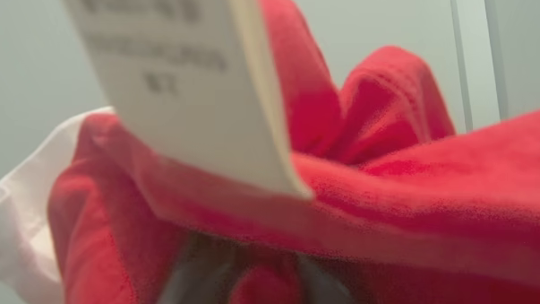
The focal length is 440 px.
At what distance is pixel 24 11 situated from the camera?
0.583 meters

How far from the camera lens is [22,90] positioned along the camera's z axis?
58.3 centimetres

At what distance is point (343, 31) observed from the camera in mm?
1031

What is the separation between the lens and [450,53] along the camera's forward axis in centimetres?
137.6

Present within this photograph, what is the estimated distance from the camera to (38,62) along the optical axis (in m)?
0.597
